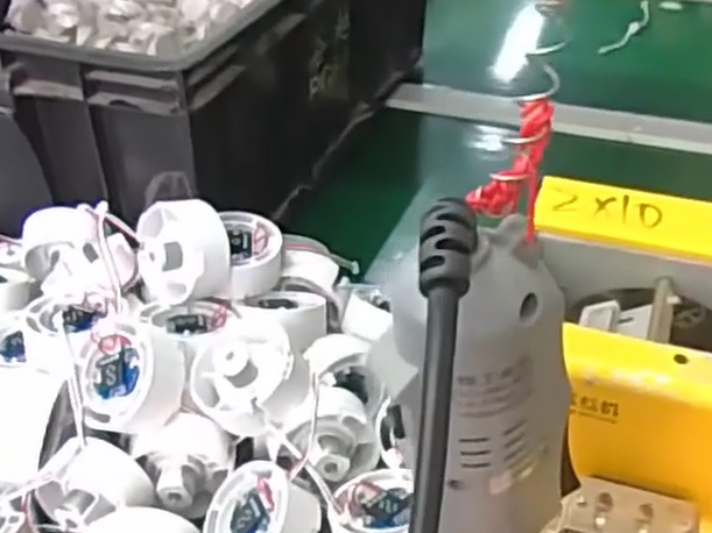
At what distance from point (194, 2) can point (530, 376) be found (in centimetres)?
71.5

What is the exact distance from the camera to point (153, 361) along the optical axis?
0.401 metres

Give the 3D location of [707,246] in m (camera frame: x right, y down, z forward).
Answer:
(0.146, -0.008, 0.367)

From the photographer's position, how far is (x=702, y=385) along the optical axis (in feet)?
0.990

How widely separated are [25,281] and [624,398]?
377 mm

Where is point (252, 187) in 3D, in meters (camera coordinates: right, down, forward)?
(-0.070, -0.052, 0.587)

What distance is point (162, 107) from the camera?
48.1 cm

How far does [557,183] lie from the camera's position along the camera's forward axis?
40.2 centimetres

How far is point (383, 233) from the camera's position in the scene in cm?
86.0

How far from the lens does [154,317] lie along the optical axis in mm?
461

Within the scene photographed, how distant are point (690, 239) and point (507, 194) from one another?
219 millimetres

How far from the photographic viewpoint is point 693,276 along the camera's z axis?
1.210ft

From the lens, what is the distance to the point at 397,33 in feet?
2.717

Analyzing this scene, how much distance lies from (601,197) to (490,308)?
8.97 inches

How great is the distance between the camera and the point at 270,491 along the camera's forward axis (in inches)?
15.32

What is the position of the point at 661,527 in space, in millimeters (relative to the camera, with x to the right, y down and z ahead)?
(107, 92, 303)
